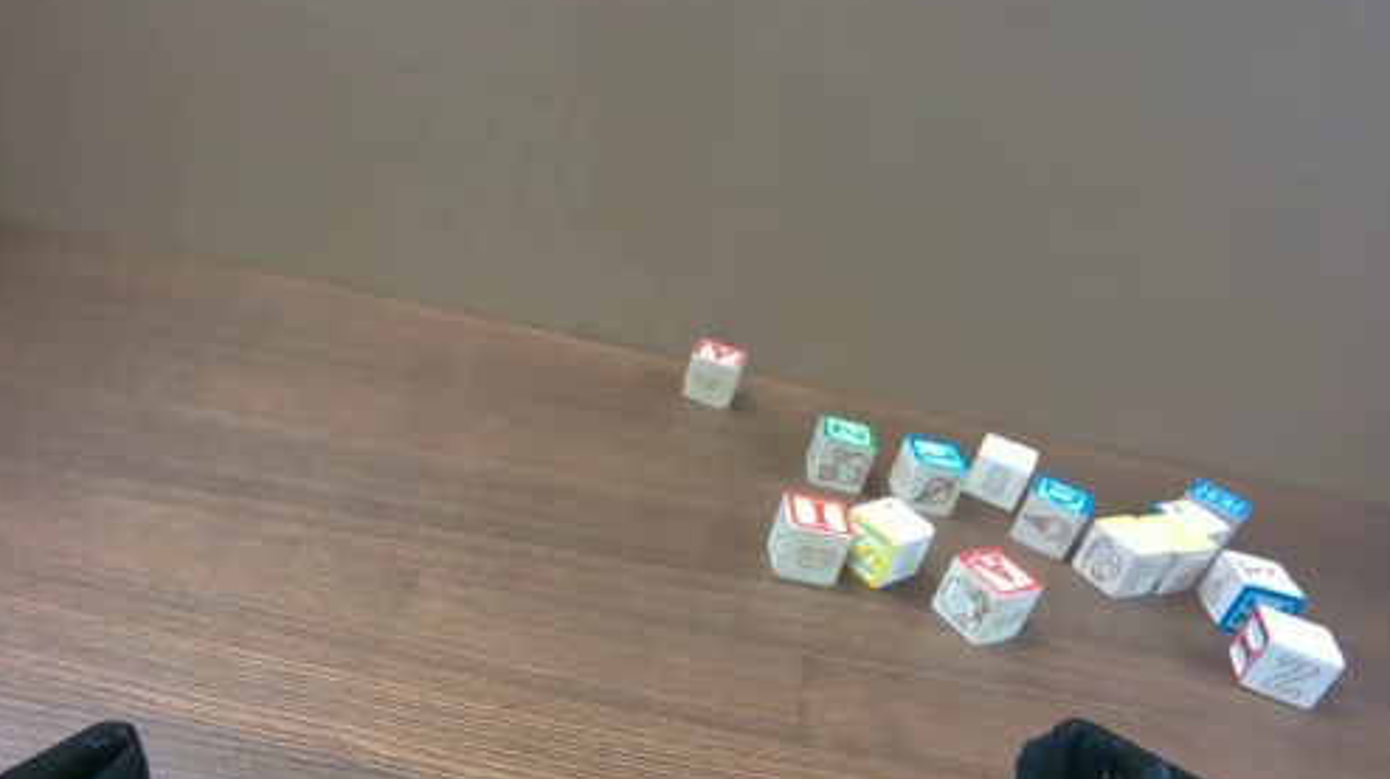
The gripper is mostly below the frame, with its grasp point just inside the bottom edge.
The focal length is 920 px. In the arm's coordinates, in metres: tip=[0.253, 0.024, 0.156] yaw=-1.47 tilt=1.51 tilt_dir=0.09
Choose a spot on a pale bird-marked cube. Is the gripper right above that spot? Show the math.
Pale bird-marked cube: at (1284, 651)
Spot straight below the gripper: below the image
Offset right in the image ≈ 0.341 m
Offset up in the image ≈ 0.246 m
Image right, in the arm's axes = (cos(yaw), sin(yaw)) = (cos(-1.47), sin(-1.47)) = (0.101, -0.995)
Image up, in the arm's axes = (-sin(yaw), cos(yaw)) = (0.995, 0.101)
Move = offset right · image right + offset up · image up = 0.341 · (0.101, -0.995) + 0.246 · (0.995, 0.101) = (0.279, -0.314) m
New position = tip + move = (0.253, 0.024) + (0.279, -0.314) = (0.532, -0.290) m
Distance to move = √(0.279² + (-0.314)²) = 0.420 m
Lined up (within 0.02 m)? 0.420 ≥ 0.02, so no
